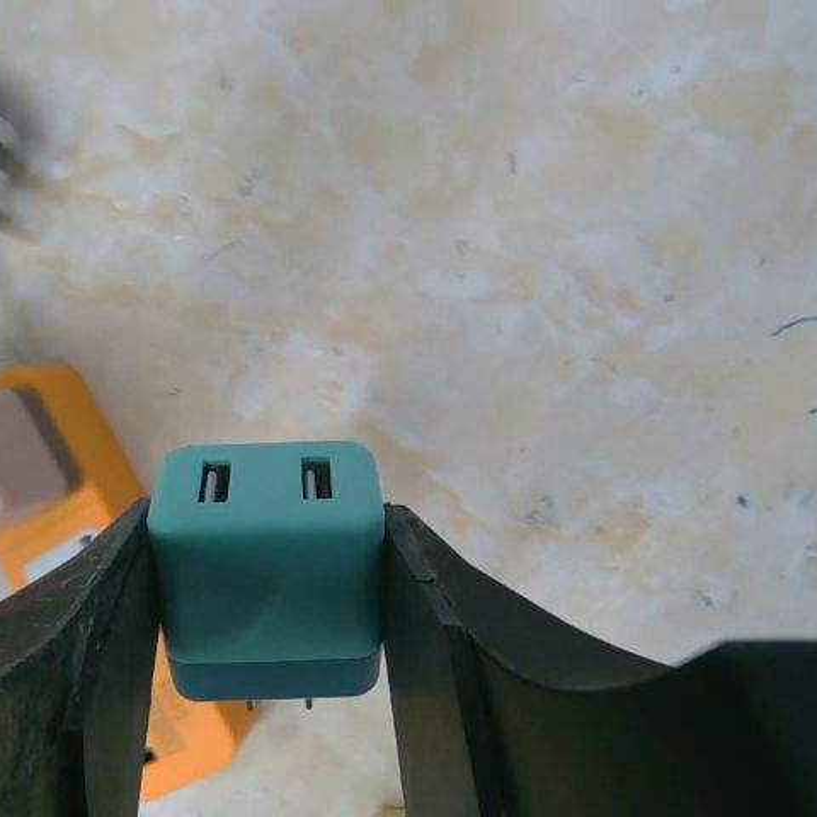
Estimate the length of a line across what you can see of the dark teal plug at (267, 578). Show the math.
True size ≈ 4.7 cm
Edge pixels: (264, 443), (271, 698)
Apparent size = √((271 - 264)² + (698 - 443)²) = 255 px
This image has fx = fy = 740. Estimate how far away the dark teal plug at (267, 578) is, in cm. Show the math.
Distance from the camera = focal length × true size / apparent size = 740 × 4.7 / 255 = 13.6 cm
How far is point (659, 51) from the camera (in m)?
0.230
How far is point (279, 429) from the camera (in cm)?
26.7
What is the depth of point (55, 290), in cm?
28.4
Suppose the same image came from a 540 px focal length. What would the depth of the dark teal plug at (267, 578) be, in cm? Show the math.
Distance from the camera = focal length × true size / apparent size = 540 × 4.7 / 255 = 10.0 cm
